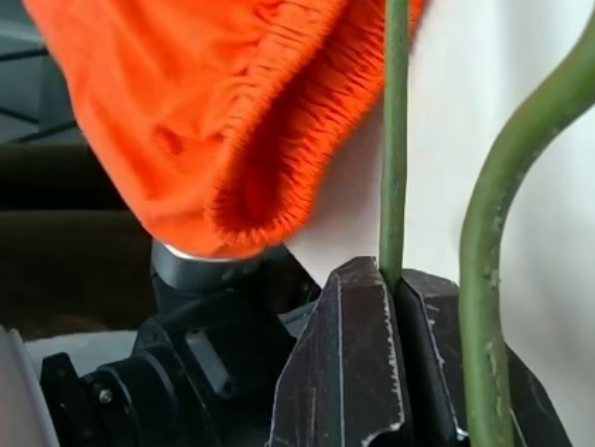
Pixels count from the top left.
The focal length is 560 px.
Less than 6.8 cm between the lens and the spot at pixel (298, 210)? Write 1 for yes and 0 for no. 0
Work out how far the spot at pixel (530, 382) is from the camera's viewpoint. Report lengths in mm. 62 mm
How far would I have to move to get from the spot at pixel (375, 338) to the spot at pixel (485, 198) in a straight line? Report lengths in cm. 2.1 cm
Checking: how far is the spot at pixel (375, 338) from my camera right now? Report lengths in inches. 2.6 in
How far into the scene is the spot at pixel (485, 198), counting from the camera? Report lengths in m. 0.055 m
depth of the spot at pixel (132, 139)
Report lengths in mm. 177 mm
